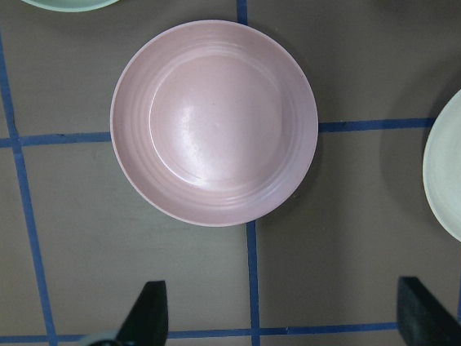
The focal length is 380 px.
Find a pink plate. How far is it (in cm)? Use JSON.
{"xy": [214, 123], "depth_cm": 38.0}
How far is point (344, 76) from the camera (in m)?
0.37
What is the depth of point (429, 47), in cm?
36.2
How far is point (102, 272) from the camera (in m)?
0.42
